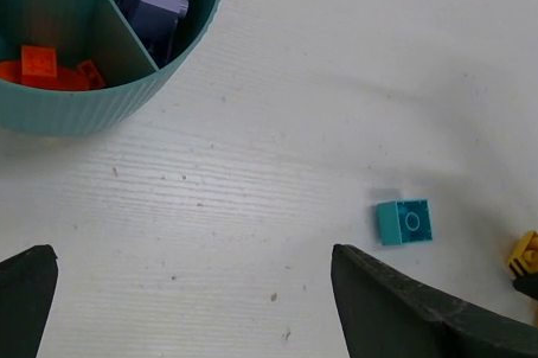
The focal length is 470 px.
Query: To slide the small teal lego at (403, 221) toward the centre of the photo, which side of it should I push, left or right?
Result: Right.
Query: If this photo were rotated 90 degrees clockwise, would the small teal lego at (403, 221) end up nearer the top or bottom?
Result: Bottom.
